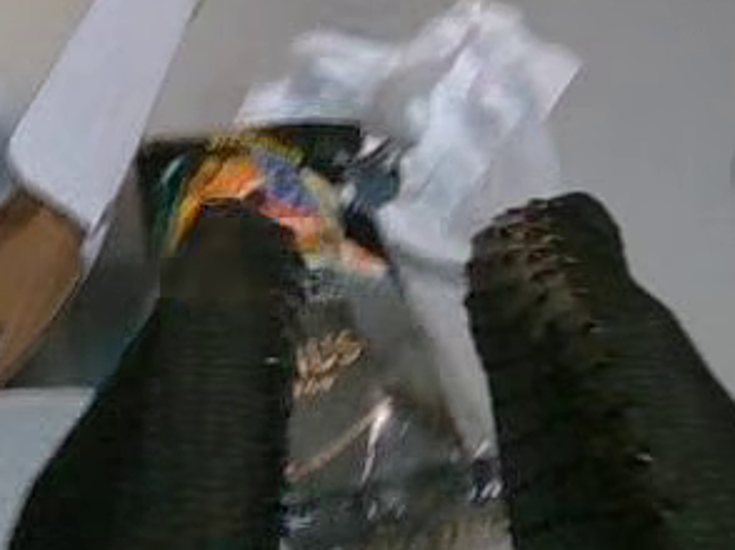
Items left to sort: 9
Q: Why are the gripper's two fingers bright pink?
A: They aren't pink; they're dark, nearly black.
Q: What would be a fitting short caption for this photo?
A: Gripper reaching for shiny packaging
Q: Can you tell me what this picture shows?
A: Two dark, ridged gripper fingers reach towards a shiny, colourful package and a crumpled, whitish piece of plastic on a pale surface.
Q: Estimate the real-world distance between the point at (358, 543) and the point at (238, 343).
A: Roughly 3.9 in.
Q: Tell me the distance from the viewpoint to the point at (336, 353).
A: Roughly 7.0 in.
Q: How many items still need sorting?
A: There are 9 items left to sort.
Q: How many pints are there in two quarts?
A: Four pints
Q: what is distance between the point at (336, 353) and the point at (673, 451)
A: Roughly 4.5 in.
